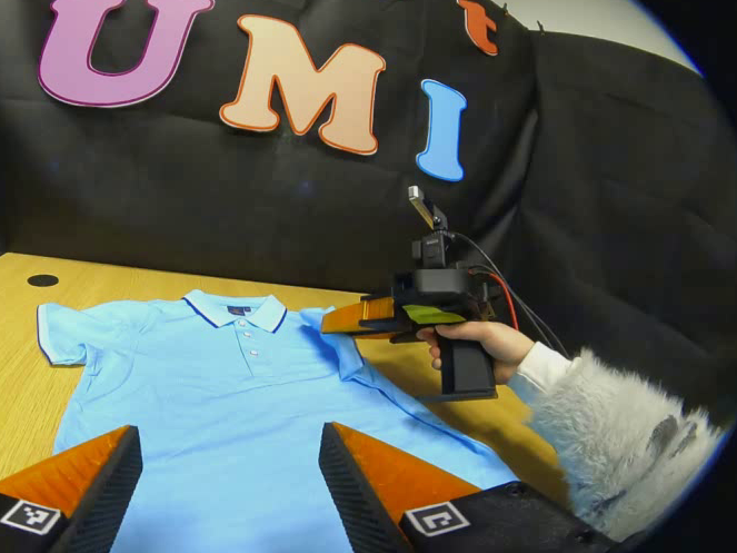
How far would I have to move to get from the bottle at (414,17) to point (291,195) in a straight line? I can't answer that: there isn't a bottle in the photo.
